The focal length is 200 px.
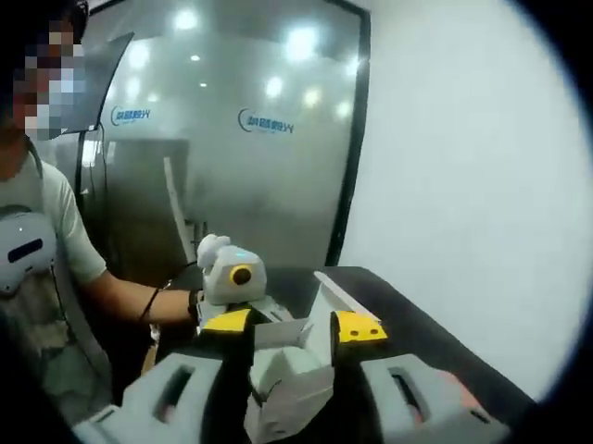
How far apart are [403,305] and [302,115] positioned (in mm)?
844

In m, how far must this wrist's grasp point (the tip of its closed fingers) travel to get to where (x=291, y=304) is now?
0.38

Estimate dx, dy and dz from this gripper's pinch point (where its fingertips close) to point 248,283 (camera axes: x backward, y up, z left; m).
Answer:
(-0.088, -0.017, 0.065)

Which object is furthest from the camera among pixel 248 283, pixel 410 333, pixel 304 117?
pixel 304 117

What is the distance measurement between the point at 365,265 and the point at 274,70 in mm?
956

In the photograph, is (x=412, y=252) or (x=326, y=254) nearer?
(x=412, y=252)

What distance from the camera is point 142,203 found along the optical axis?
688 mm

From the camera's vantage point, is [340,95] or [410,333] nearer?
[410,333]

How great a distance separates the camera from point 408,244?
0.59 meters

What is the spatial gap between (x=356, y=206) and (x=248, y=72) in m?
0.79

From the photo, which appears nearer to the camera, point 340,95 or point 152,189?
point 152,189

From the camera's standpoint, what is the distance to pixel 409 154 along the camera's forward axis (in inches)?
23.22

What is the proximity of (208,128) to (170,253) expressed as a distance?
0.60 metres

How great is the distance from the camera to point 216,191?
2.559ft

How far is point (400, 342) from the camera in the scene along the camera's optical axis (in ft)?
1.14

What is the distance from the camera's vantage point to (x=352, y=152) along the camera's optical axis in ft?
2.89

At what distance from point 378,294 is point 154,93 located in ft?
3.93

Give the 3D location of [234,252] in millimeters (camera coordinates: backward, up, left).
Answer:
(-222, -36, 71)

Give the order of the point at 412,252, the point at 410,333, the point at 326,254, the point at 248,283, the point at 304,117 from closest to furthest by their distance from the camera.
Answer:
the point at 248,283
the point at 410,333
the point at 412,252
the point at 304,117
the point at 326,254

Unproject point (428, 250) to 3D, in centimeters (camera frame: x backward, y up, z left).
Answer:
(-50.3, -9.0, -41.5)

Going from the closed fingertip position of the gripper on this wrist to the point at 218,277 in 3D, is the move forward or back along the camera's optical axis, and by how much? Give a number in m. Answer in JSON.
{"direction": "forward", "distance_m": 0.070}

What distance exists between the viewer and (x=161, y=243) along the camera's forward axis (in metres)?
0.77

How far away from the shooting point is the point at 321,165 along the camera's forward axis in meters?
0.87

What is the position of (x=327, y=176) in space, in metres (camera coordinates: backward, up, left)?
(-0.898, 0.213, -0.153)

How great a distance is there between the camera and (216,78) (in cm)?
62.3

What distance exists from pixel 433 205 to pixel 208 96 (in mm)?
933

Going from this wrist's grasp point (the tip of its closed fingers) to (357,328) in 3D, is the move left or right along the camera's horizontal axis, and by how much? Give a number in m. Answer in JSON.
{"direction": "right", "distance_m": 0.020}
